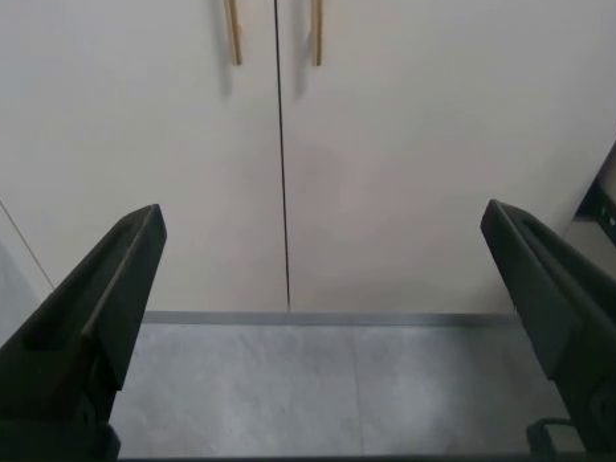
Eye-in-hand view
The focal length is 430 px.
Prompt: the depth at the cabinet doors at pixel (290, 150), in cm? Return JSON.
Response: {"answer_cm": 57.2}

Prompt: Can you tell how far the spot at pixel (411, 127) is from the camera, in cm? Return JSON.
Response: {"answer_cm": 55.2}

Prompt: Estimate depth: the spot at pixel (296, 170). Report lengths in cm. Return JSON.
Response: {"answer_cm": 59.4}

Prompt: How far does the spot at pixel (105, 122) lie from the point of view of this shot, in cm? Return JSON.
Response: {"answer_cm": 53.7}

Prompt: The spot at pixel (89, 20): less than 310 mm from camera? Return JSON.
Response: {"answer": false}

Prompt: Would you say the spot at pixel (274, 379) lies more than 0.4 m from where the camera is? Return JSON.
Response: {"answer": true}

